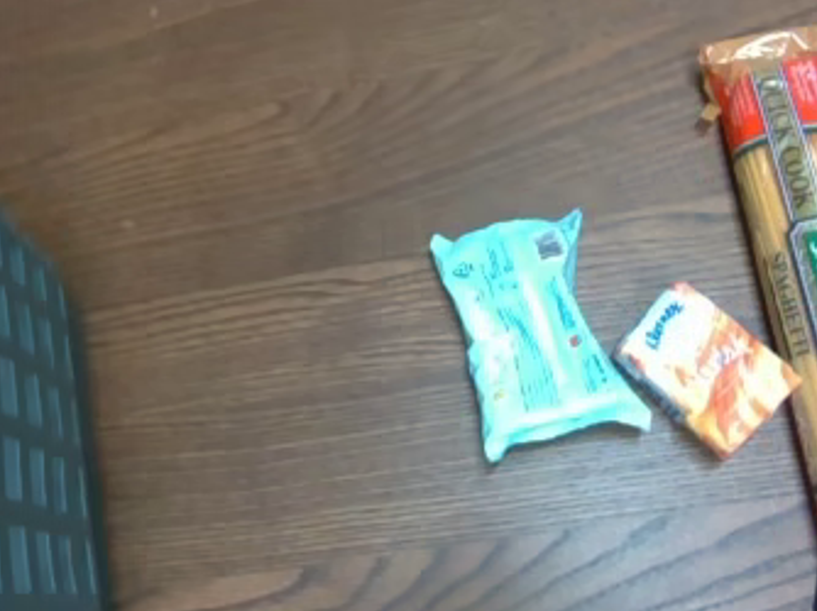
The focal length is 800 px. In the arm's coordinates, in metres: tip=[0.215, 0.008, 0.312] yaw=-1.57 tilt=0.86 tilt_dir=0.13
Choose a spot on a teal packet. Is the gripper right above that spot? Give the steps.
Teal packet: pixel (554, 389)
Spot straight below the gripper: (474, 588)
Gap right in the picture ≈ 0.042 m
Gap up in the picture ≈ 0.091 m
Picture right, in the arm's axes = (cos(yaw), sin(yaw)) = (cos(-1.57), sin(-1.57)) = (0.001, -1.000)
Picture up, in the arm's axes = (-sin(yaw), cos(yaw)) = (1.000, 0.001)
Move = gap right × picture right + gap up × picture up = 0.042 × (0.001, -1.000) + 0.091 × (1.000, 0.001) = (0.091, -0.042) m
Target = tip + move = (0.215, 0.008) + (0.091, -0.042) = (0.306, -0.034) m
Length of the move = √(0.091² + (-0.042)²) = 0.100 m
Lined up (within 0.02 m)? 0.100 ≥ 0.02, so no
